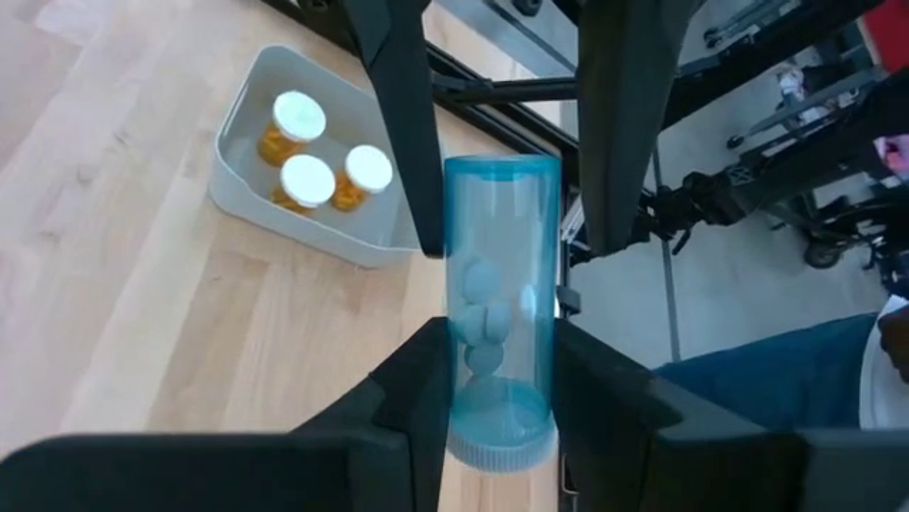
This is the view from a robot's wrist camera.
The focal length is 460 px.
Q1. Which way should the wrist camera pan, left or right, to bring the round white cap at pixel (307, 177) to the middle of the image? Return JSON.
A1. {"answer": "left"}

Q2. Which word, left or right, makes 'the bottle at pixel (294, 128) is not to the ___ of the gripper' false from the camera's view? Return JSON.
A2. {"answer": "left"}

